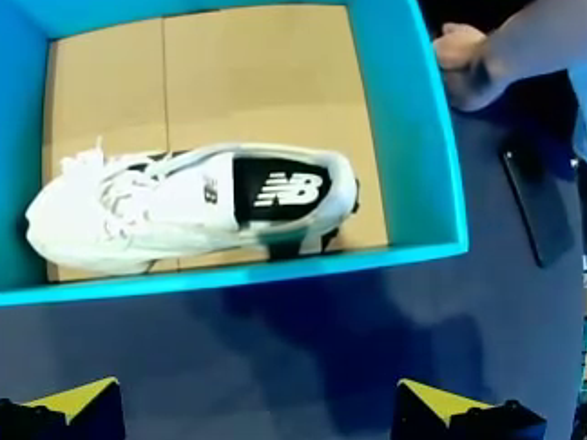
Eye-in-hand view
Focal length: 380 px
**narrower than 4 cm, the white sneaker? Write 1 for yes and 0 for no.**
0

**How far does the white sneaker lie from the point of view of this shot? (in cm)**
approx. 25.8 cm

